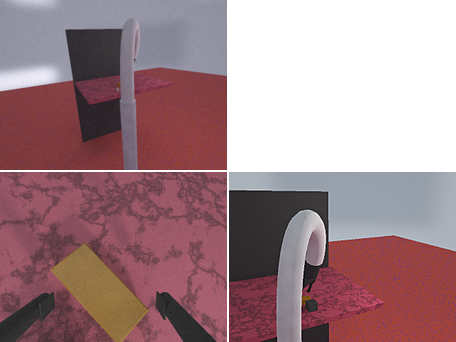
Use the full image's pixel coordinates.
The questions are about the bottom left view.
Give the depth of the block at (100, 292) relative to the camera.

Approx. 123 millimeters

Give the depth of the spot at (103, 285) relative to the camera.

Approx. 125 millimeters

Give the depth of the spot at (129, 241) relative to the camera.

Approx. 169 millimeters

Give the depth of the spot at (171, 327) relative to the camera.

Approx. 146 millimeters

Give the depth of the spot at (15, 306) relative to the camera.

Approx. 135 millimeters

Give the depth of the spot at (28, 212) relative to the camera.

Approx. 164 millimeters

